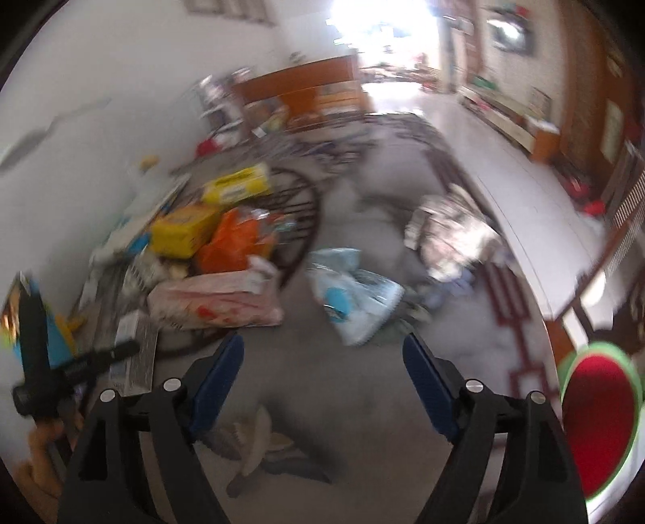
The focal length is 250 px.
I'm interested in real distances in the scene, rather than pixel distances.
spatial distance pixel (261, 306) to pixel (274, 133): 63.7 centimeters
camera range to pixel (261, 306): 22.0 centimeters
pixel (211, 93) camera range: 86.2 centimeters
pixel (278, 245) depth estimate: 31.6 centimeters
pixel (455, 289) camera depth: 21.7 centimeters
